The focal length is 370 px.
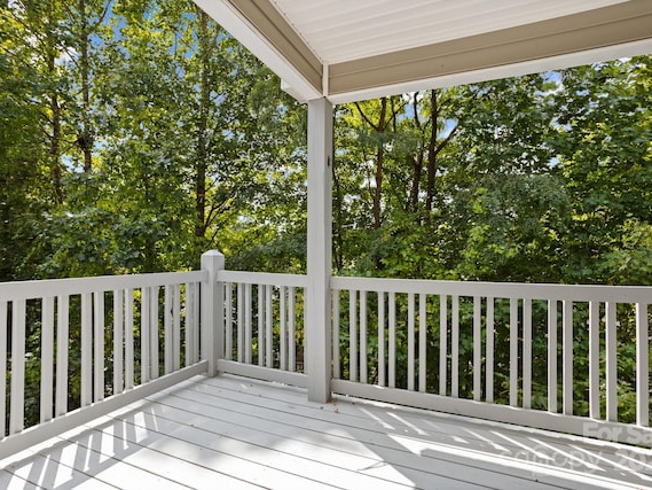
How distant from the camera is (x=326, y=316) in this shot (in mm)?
2809

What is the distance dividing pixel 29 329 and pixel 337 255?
193 inches

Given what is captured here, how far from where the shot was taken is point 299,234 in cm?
547

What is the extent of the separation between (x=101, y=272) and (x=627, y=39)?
5769mm

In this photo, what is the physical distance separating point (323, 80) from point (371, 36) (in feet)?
1.69

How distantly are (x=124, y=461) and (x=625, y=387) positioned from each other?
451 centimetres

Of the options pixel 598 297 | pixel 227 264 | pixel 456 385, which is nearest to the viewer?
pixel 598 297

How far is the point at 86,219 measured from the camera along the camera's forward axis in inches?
191

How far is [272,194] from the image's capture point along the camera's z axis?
587 centimetres

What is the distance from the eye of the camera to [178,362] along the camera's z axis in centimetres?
319

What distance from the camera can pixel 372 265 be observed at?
501 centimetres

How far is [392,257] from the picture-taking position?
16.4ft

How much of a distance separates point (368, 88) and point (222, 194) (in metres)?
3.91

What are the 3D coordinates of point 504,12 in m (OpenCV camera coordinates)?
(1.01, -1.31, 2.06)

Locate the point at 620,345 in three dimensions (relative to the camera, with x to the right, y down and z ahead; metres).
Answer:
(3.13, 1.07, 3.85)

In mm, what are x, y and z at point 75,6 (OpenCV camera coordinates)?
(-3909, -3716, 5844)

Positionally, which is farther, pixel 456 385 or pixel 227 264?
pixel 227 264

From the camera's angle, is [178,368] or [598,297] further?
[178,368]

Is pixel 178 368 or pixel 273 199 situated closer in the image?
pixel 178 368

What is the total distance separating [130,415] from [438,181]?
4.37 meters

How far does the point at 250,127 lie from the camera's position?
19.8 feet

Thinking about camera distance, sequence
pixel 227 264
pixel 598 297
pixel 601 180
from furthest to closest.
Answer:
pixel 227 264, pixel 601 180, pixel 598 297

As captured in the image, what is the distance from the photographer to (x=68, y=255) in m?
4.96
